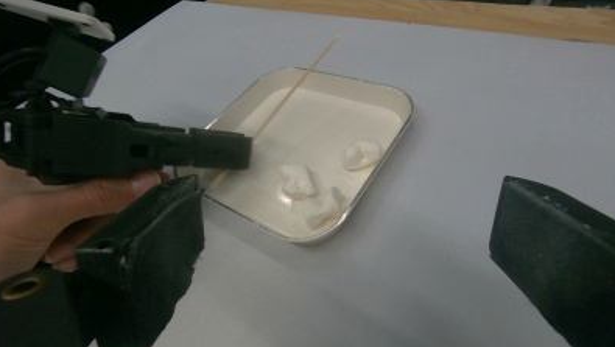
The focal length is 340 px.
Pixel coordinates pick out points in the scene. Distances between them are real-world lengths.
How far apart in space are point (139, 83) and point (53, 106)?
0.238 metres

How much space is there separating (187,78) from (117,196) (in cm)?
22.7

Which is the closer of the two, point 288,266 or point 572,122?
point 288,266

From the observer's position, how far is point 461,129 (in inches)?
9.67

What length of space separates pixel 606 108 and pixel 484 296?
0.169 meters

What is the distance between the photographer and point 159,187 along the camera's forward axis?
0.267 ft

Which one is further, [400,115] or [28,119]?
[400,115]

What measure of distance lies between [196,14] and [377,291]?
1.604 ft

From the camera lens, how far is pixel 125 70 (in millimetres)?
436

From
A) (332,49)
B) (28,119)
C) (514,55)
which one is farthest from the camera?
(332,49)

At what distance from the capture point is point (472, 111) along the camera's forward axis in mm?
255

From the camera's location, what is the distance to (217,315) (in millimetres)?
197

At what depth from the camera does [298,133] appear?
282mm

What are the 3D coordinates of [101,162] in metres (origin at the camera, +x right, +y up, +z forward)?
(-0.114, 0.006, 0.188)

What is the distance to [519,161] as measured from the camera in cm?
21.7

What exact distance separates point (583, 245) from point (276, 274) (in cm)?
16.5

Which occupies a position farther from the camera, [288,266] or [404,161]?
[404,161]

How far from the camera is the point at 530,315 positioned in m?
0.160

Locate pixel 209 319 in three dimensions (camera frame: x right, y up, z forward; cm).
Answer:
(-5.7, -8.5, 19.6)

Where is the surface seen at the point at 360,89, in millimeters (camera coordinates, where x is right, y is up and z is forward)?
(44, 70, 282)

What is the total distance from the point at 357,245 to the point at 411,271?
0.035 m

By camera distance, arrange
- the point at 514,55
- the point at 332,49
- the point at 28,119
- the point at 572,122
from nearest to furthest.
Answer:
1. the point at 28,119
2. the point at 572,122
3. the point at 514,55
4. the point at 332,49

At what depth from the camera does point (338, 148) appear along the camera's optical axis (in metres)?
0.259
